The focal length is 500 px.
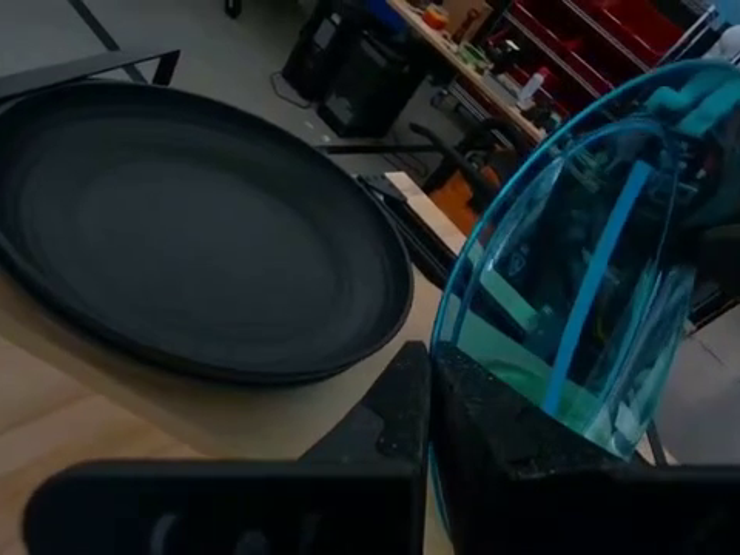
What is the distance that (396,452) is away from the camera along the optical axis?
0.199ft

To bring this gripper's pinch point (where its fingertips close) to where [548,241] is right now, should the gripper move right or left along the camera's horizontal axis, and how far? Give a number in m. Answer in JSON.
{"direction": "right", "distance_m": 0.032}

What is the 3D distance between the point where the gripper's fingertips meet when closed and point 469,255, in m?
0.027

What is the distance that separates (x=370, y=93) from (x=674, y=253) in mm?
2901

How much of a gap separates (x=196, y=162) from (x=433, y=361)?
0.220 metres

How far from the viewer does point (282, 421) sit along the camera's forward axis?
0.707ft

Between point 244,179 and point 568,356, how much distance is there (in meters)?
0.210

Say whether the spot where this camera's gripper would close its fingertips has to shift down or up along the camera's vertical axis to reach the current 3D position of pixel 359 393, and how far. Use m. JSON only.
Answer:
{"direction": "down", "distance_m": 0.038}

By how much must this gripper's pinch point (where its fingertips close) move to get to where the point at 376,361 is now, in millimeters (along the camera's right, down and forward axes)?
(-10, 26, 166)

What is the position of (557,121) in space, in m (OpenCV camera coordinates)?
(1.042, -0.869, 2.736)

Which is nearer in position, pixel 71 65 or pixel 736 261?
pixel 736 261

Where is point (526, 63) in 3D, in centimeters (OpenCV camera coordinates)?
(100.2, -136.5, 315.6)

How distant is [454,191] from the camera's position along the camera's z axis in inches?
100.70

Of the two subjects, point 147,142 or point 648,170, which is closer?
point 648,170

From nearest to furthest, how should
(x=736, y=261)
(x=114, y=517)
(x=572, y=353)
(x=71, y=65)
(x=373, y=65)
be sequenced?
(x=114, y=517)
(x=572, y=353)
(x=736, y=261)
(x=71, y=65)
(x=373, y=65)

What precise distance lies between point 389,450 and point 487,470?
14 millimetres

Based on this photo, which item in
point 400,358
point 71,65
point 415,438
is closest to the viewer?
point 415,438

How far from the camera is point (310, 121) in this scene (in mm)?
2996

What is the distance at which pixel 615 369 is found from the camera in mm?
151

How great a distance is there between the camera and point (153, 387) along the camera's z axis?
0.194 meters

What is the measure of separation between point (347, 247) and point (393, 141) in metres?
2.988

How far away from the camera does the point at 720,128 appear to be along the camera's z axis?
0.488ft

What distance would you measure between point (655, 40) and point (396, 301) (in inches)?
154.92

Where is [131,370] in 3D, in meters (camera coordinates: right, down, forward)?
(-0.091, 0.036, 0.193)

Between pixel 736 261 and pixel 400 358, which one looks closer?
pixel 400 358

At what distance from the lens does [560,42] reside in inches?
127.46

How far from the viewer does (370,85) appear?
2855mm
